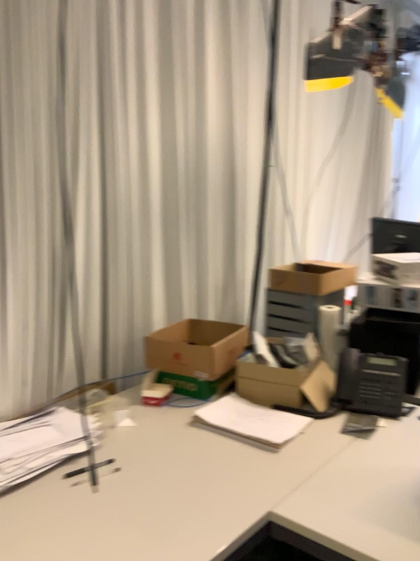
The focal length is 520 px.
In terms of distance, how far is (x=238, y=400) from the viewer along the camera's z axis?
178 centimetres

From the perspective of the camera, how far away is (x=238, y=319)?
2754 mm

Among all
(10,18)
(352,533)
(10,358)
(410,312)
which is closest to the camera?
(352,533)

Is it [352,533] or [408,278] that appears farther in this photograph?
[408,278]

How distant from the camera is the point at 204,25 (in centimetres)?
231

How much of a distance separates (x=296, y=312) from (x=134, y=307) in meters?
0.73

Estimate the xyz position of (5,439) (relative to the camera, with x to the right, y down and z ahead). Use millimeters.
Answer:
(-552, 427, 1418)

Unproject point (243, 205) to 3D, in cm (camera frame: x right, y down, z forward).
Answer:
(17, -38, 267)

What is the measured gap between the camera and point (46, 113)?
1701 millimetres

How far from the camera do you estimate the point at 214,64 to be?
238cm

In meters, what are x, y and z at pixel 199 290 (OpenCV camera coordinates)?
(-0.05, 0.05, 2.49)

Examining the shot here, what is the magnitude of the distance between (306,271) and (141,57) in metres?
1.14

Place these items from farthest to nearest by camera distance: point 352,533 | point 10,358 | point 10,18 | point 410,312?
point 410,312 → point 10,358 → point 10,18 → point 352,533

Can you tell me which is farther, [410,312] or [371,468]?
[410,312]

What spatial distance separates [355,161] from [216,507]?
126 inches

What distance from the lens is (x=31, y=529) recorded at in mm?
1141

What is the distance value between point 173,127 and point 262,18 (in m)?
0.91

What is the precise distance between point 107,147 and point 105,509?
1283 mm

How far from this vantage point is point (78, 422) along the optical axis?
1.56 meters

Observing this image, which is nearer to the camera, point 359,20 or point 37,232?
point 37,232

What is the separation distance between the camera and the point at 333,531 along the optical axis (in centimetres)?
113

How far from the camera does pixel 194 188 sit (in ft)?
7.83

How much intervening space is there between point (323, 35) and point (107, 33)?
108 centimetres
